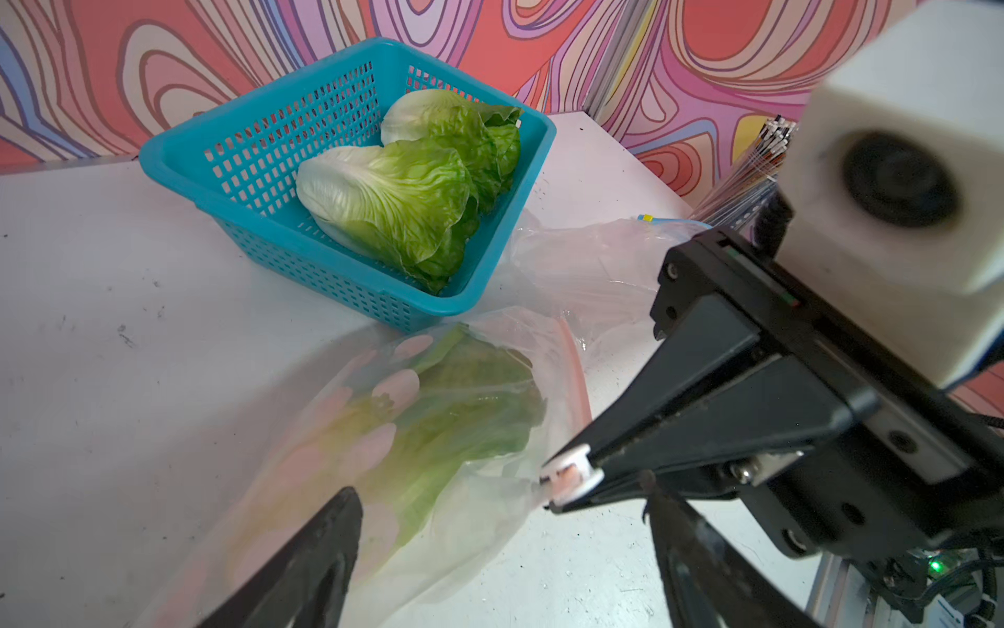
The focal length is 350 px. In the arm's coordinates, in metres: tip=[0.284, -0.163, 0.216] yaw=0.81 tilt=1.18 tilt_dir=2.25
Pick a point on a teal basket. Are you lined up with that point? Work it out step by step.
Teal basket: at (179, 163)
Going straight down, the gripper lands at: (418, 576)
Gap right in the picture ~ -0.224 m
Gap up in the picture ~ 0.228 m
Picture right, in the arm's axes = (cos(yaw), sin(yaw)) = (cos(0.81), sin(0.81)) = (0.689, 0.724)
Picture up, in the arm's axes = (-sin(yaw), cos(yaw)) = (-0.724, 0.689)
Move = gap right * picture right + gap up * picture up = -0.224 * (0.689, 0.724) + 0.228 * (-0.724, 0.689) = (-0.319, -0.005) m
Target = tip + move = (0.284, -0.163) + (-0.319, -0.005) = (-0.035, -0.168) m
Length of the move = sqrt((-0.319)**2 + (-0.005)**2) = 0.319 m
Lined up (within 0.02 m)? 0.319 >= 0.02, so no
